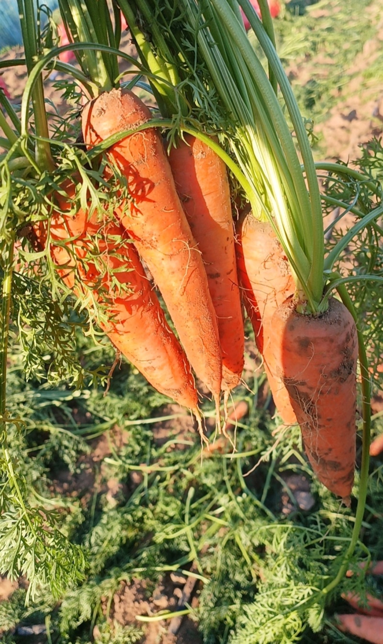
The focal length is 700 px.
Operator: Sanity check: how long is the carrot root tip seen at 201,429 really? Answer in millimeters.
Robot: roughly 36 millimeters
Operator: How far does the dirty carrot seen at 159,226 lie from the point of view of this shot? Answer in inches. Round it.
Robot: roughly 15 inches
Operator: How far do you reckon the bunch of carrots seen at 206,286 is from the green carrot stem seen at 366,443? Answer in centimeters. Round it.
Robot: roughly 14 centimeters
